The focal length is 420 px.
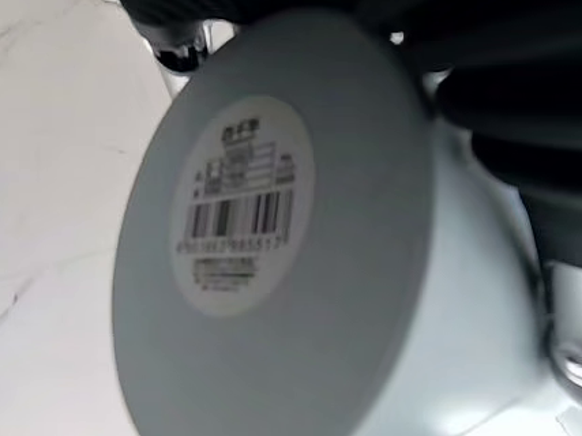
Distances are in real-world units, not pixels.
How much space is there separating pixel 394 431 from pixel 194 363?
42 mm

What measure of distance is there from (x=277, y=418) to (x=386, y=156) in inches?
1.91

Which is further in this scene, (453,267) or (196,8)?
(196,8)

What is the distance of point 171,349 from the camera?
9.3 centimetres

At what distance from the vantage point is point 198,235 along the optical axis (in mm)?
96

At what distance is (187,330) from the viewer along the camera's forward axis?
3.60 inches

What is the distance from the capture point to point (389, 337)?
0.062 meters

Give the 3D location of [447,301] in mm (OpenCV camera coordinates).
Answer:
(25, 13, 65)

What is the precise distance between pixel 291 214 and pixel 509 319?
0.047m

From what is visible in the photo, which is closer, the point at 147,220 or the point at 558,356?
the point at 558,356

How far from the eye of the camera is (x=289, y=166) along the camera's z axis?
83 mm

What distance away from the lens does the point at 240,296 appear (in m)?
0.085

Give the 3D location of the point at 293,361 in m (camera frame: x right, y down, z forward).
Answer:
(0.000, 0.025, 0.072)

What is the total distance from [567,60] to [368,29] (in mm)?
36

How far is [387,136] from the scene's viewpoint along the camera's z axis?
2.74 inches

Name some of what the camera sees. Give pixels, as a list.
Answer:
- barcode label [247,220]

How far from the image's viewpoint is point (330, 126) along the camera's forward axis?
78 millimetres

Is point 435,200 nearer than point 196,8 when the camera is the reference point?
Yes
